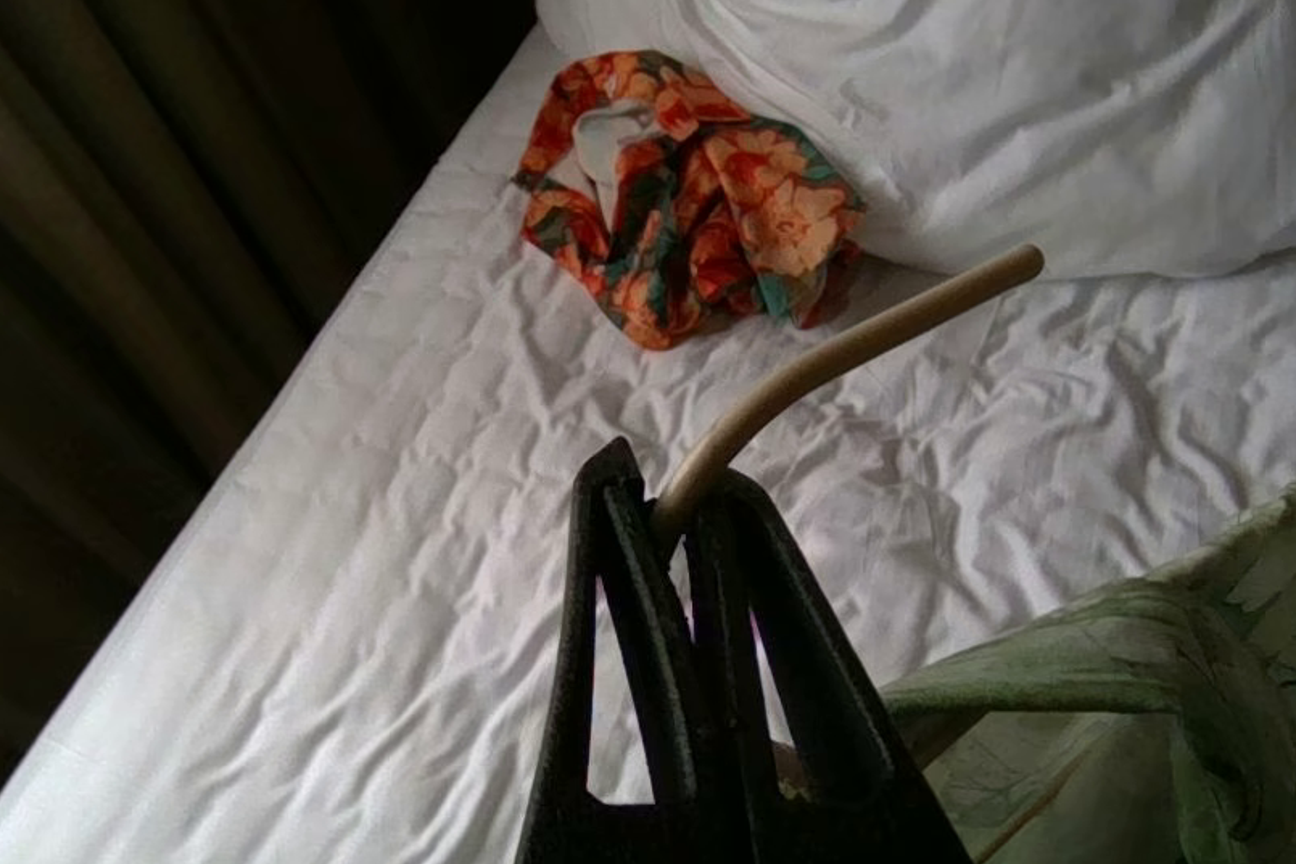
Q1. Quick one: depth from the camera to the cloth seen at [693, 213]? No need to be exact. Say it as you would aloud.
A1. Ninety-two centimetres.

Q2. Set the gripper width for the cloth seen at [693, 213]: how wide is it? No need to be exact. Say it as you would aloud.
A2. Twenty-three centimetres.

